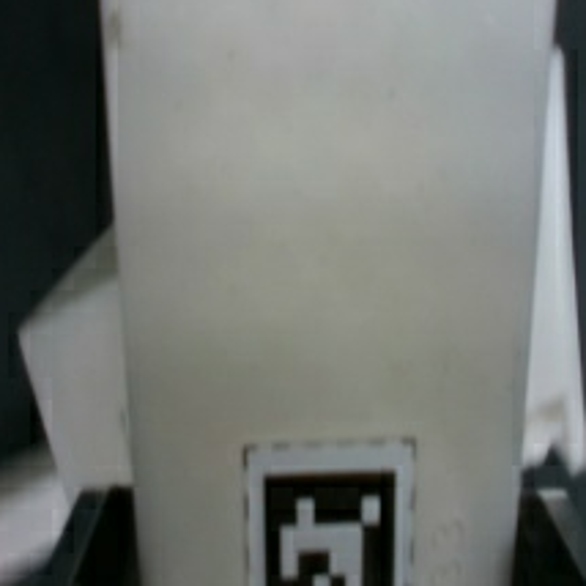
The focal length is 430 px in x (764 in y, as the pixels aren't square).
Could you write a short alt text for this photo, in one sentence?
A close-up of a pale, flat-faced object with a square printed tag near its bottom, against a dark background.
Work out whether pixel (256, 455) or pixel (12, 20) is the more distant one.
Pixel (12, 20).
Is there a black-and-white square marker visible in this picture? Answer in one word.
Yes
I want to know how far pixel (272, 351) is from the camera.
6.9cm.
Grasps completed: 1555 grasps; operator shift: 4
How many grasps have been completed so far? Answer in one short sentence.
So far, 1555 grasps have been completed.
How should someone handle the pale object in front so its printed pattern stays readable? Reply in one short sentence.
Hold it by its plain sides and avoid scratching or covering the printed pattern.
